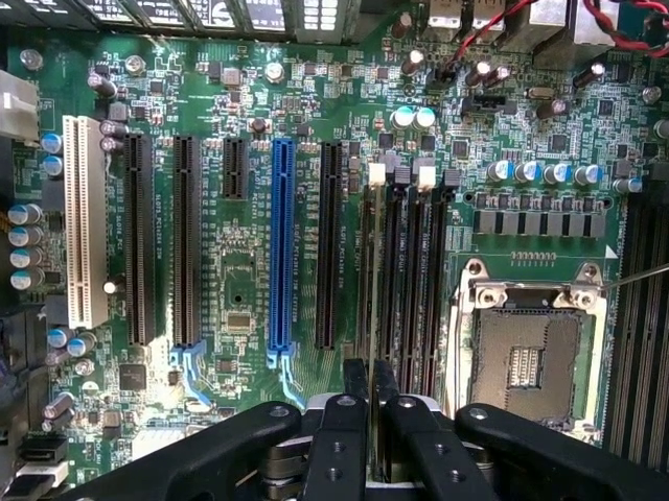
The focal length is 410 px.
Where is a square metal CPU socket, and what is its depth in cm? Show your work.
Pixel: (528, 355)
Endpoints: (454, 335), (600, 345)
Size in the image = sqrt((600 - 454)**2 + (345 - 335)**2) = 146 px
Real size ~ 7.2 cm
Distance = focal length * real size / size in the image = 410 * 7.2 / 146 = 20.2 cm
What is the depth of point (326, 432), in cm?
9.2
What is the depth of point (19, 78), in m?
0.158
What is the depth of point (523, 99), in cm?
18.1
